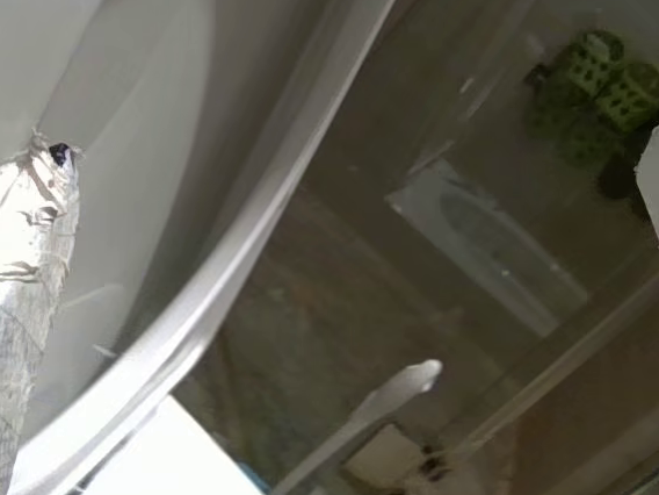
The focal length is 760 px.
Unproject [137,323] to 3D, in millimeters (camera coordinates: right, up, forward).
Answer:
(-94, -37, 366)

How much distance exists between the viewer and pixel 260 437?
3.701ft

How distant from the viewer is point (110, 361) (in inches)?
14.22

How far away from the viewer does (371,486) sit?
84.6 centimetres

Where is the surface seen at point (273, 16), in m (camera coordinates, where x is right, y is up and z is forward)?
(-0.022, 0.089, 0.283)

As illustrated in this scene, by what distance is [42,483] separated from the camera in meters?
0.34

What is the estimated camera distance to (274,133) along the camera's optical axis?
0.34 meters

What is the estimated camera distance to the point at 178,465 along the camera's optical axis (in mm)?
474

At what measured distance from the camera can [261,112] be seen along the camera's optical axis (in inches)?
13.00

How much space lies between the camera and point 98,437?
393 mm

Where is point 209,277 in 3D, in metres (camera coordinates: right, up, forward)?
(-0.061, -0.015, 0.383)

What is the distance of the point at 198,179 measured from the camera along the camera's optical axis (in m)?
0.33
